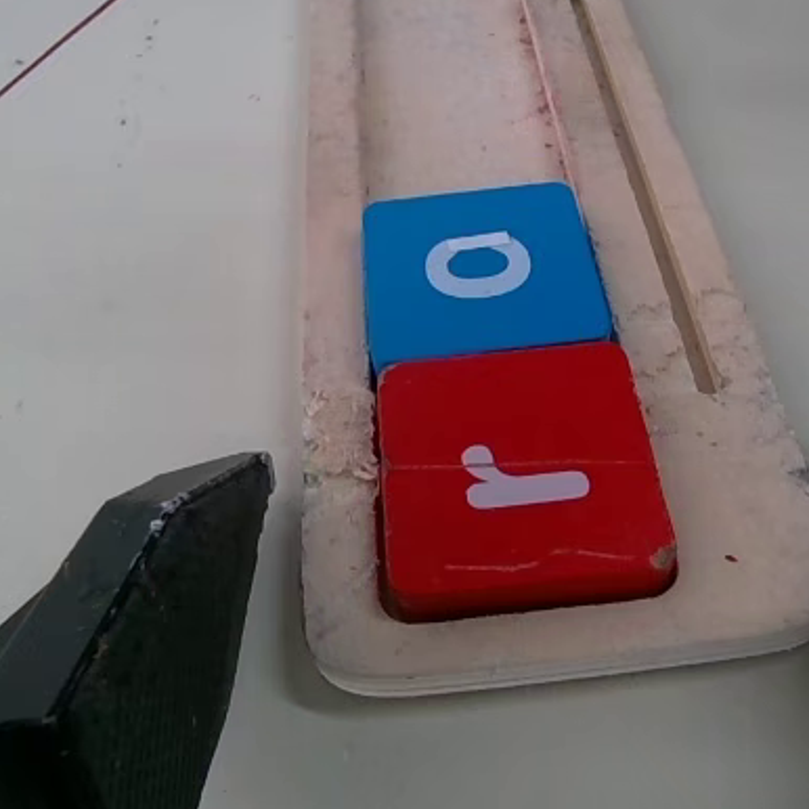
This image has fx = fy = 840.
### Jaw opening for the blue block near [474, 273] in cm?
About 3.0 centimetres, judging by the image.

